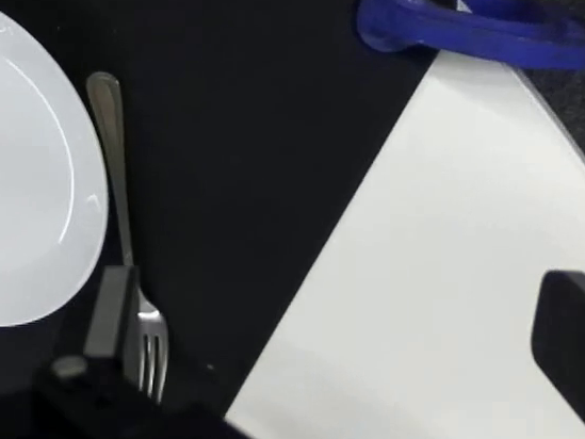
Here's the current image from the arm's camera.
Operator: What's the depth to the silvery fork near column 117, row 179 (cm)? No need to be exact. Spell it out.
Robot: thirty-seven centimetres
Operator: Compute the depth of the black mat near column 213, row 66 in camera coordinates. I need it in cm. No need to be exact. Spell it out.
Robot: thirty-three centimetres
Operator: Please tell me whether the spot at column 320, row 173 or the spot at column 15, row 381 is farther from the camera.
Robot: the spot at column 15, row 381
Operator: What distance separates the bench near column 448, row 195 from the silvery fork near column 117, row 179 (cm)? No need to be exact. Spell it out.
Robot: sixteen centimetres
